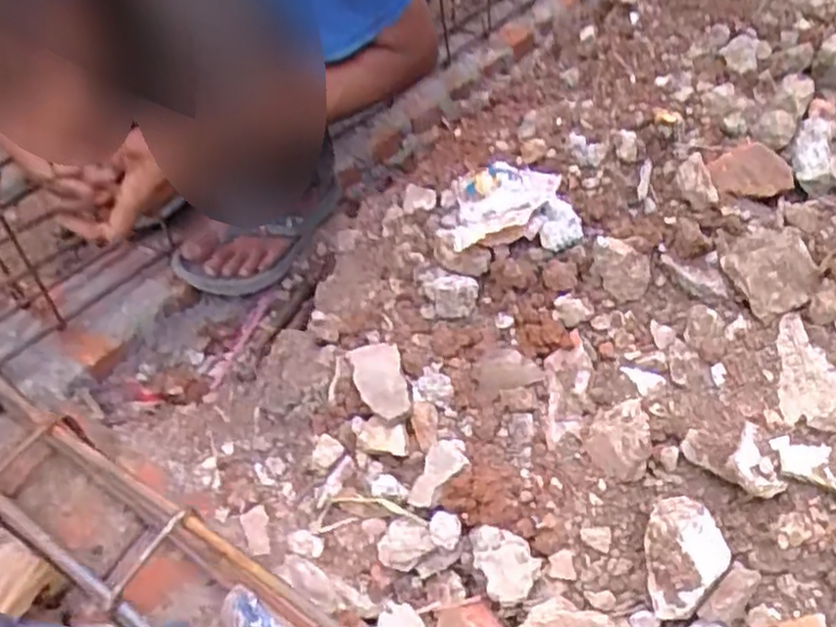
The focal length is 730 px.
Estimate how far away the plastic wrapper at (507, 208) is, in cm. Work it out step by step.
Edge pixels: (439, 222), (561, 177)
Real size: about 14.0 cm
Size in the image = sqrt((561 - 439)^2 + (222 - 177)^2) = 130 px
Distance = focal length * real size / size in the image = 730 * 14.0 / 130 = 78.6 cm
